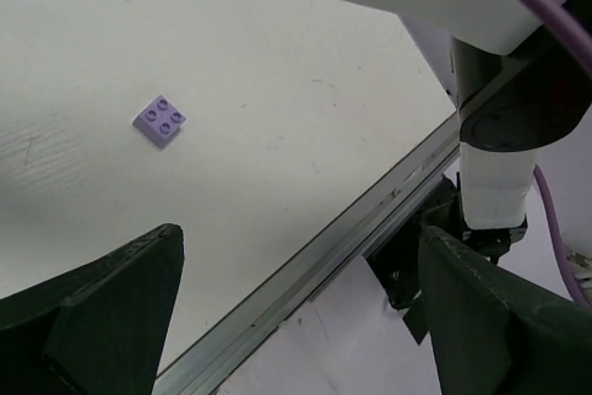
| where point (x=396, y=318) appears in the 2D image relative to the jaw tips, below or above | Below. |
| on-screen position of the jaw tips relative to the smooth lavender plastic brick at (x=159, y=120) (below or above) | Below. |
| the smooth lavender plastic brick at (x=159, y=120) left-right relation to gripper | Left. |
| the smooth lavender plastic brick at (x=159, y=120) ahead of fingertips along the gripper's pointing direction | 0.23 metres. |
